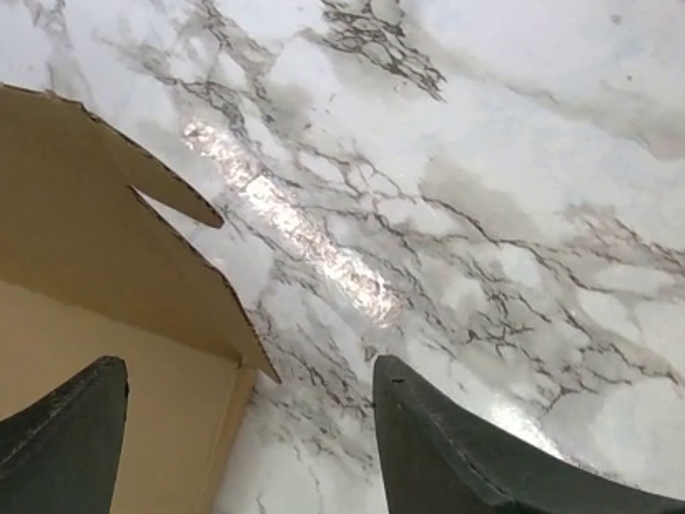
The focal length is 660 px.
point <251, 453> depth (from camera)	276 mm
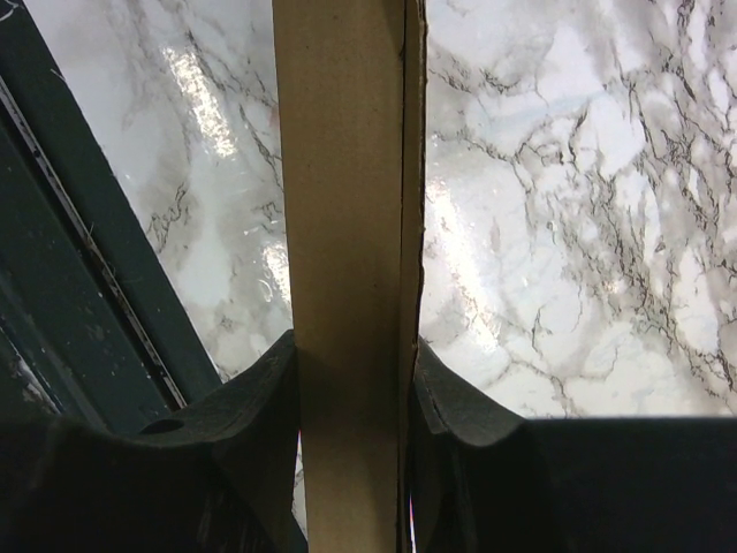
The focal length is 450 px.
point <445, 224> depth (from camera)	253 mm
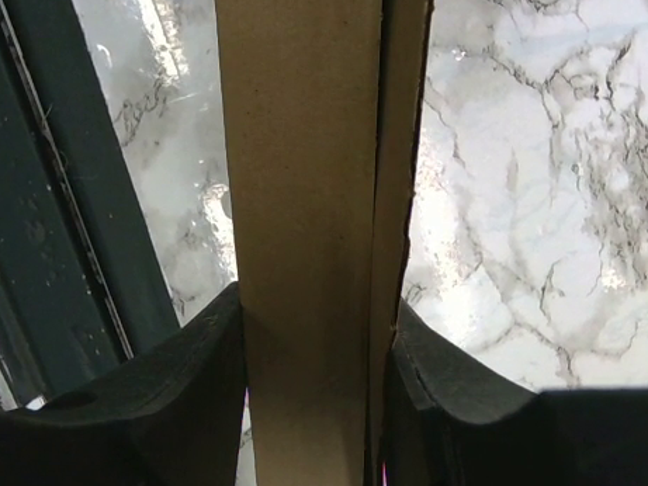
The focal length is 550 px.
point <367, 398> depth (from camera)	130 mm
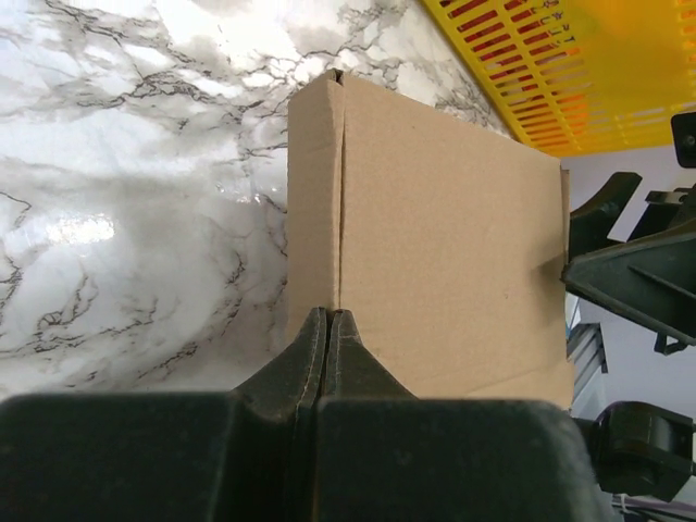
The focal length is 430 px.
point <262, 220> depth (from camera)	255 mm
